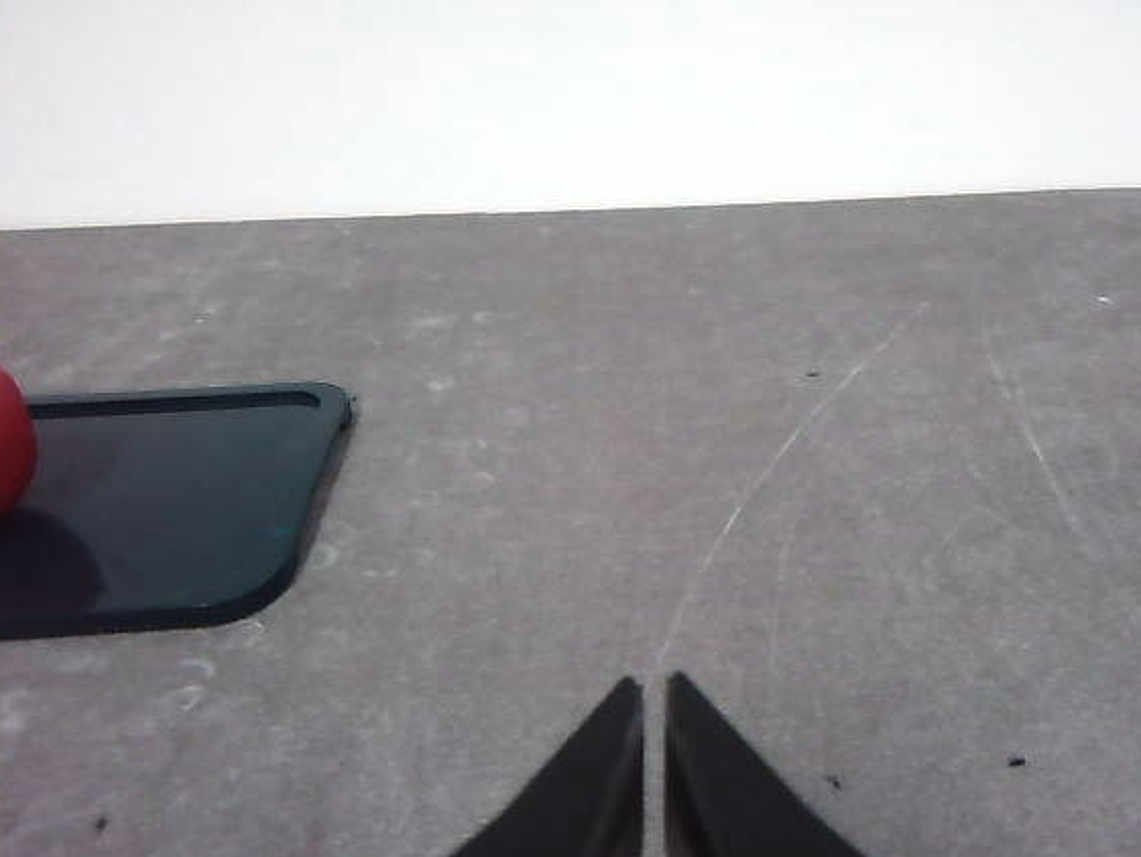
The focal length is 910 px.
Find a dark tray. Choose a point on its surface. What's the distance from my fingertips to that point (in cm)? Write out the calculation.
Where the fingertips would meet: at (656, 706), depth ≈ 12.3 cm
Dark tray: at (165, 513), depth ≈ 35.6 cm
Ahead = object depth − fingertip depth = 35.6 − 12.3 = 23.3 cm
Right of the fingertips ≈ -18.8 cm
Down from the fingertips ≈ -1.9 cm
Total distance = √(ahead² + right² + down²) = √(23.3² + (-18.8)² + (-1.9)²) = 30.0 cm
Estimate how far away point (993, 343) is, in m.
0.496
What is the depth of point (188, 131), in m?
0.633
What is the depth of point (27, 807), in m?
0.248
